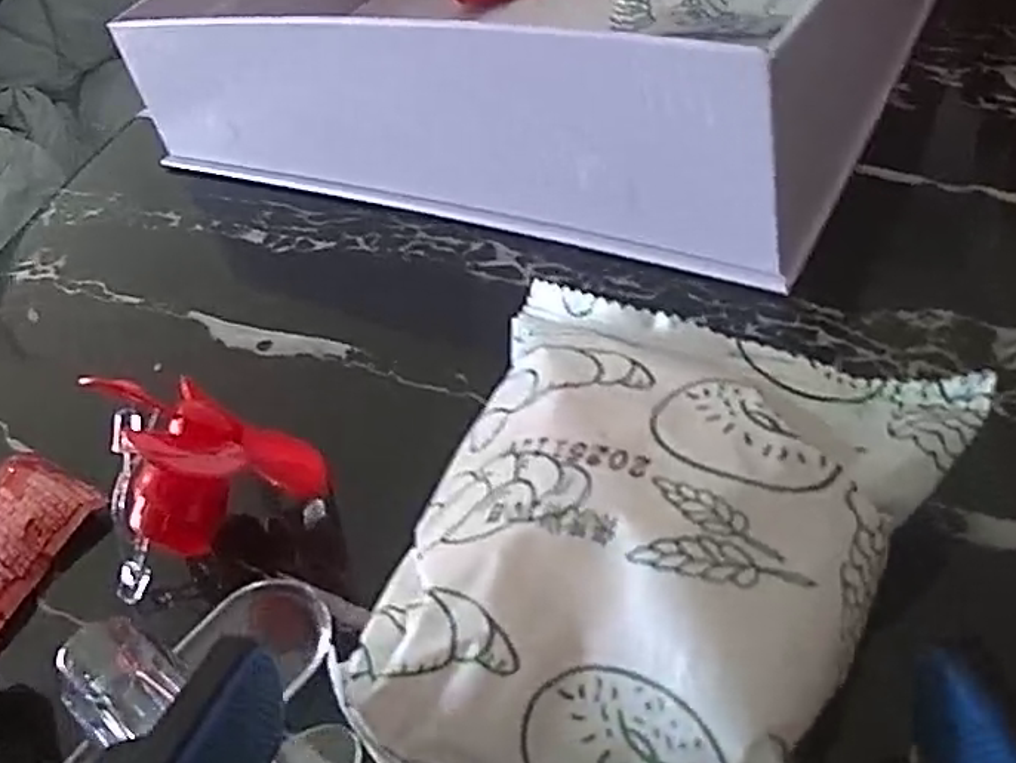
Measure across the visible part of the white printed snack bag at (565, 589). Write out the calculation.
Real size ≈ 6.4 cm
Opposite edges: (406, 551), (853, 658)
Size in the image = sqrt((853 - 406)^2 + (658 - 551)^2) = 460 px
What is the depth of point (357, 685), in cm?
11.5
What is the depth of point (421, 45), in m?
0.195
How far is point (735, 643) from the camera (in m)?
0.106
